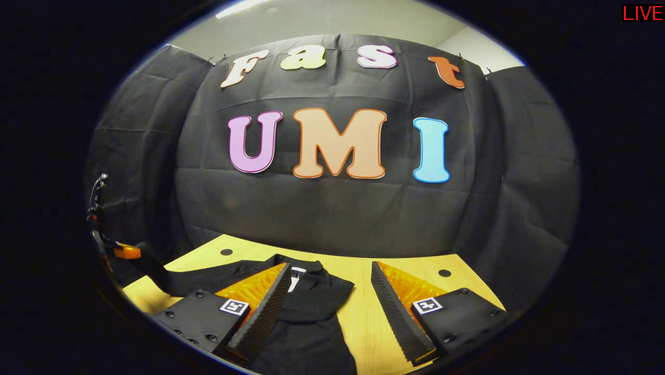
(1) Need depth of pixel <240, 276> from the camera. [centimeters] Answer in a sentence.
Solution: Pixel <240, 276> sits about 43.7 centimeters away.
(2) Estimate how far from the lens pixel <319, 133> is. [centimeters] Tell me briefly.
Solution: Looks like 58.8 centimeters.
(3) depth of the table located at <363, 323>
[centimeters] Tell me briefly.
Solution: 29.2 centimeters, roughly.
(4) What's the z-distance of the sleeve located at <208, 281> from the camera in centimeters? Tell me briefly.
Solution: 37.0 centimeters from the camera.
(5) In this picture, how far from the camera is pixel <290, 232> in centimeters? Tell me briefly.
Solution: 69.4 centimeters from the camera.
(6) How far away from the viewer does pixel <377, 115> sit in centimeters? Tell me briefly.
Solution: Somewhere near 53.8 centimeters.
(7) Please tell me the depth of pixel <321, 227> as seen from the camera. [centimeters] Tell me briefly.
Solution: Somewhere near 66.6 centimeters.
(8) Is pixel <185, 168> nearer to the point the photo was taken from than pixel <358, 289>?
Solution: Nope
